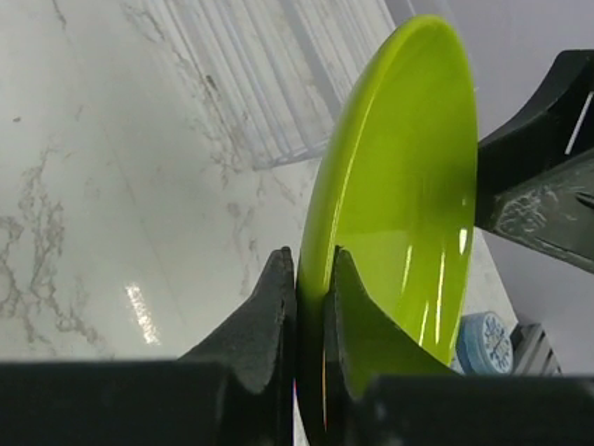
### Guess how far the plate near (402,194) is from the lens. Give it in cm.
approximately 20.4 cm

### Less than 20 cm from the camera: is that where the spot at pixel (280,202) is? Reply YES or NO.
NO

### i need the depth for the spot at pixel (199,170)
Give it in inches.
approximately 15.8 in

